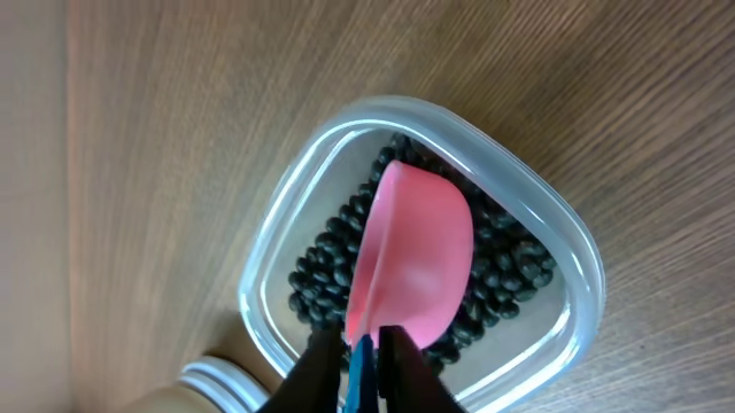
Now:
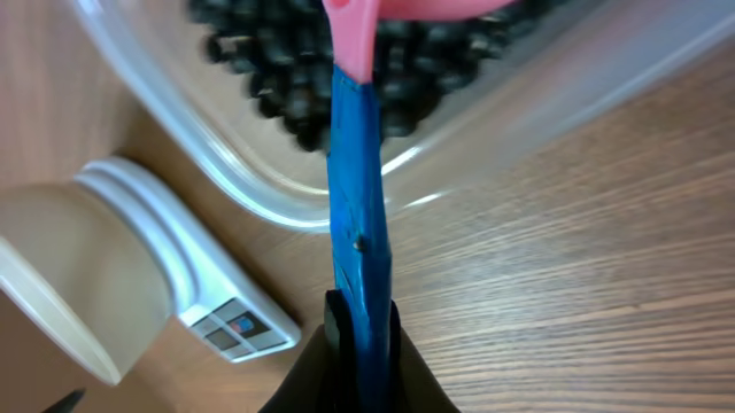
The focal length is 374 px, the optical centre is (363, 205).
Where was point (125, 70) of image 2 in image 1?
[271, 360]
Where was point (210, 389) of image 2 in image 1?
out of view
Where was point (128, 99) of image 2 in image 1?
[226, 316]
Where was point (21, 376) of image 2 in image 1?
out of view
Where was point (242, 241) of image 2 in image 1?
out of view
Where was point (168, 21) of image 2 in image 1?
[289, 325]
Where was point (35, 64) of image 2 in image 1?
[154, 292]
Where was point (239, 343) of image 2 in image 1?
out of view
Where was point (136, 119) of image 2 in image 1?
[230, 331]
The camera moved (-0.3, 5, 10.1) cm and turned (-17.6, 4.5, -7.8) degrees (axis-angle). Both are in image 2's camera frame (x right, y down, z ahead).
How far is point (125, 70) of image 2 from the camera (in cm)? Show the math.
Same point in image 1: (271, 360)
Lens distortion: small
Without the rotation = (271, 360) rotated by (17.6, -4.5, 7.8) degrees = (235, 225)
Shift in y = 225 - 70 = 155 px
Pixels from centre = 225 - 205 = 20 px
Depth = (focal length * move down - pixels from centre * move ahead) / shift = (374 * 5 - 20 * 10.1) / 155 = (1870 - 202) / 155 = 1668 / 155 = 10.8 cm
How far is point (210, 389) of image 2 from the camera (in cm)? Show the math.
Same point in image 1: out of view, so can't triangulate
Depth by eye: about 58.2 cm
